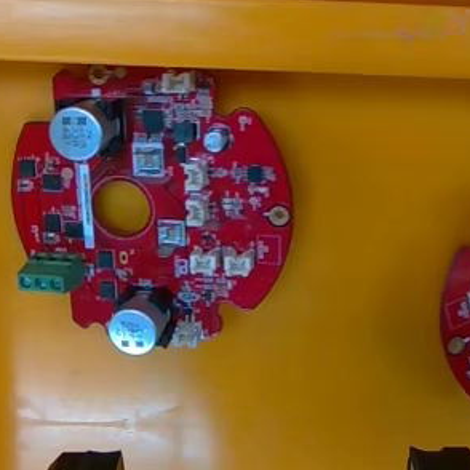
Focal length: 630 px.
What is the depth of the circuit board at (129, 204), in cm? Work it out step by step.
Real size ≈ 8.9 cm
Opposite edges: (14, 196), (291, 216)
Size in pixels = √((291 - 14)² + (216 - 196)²) = 278 px
Distance from the camera = focal length × real size / size in pixels = 630 × 8.9 / 278 = 20.2 cm
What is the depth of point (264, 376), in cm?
22.5
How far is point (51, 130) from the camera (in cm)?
17.8
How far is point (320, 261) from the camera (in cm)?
21.4
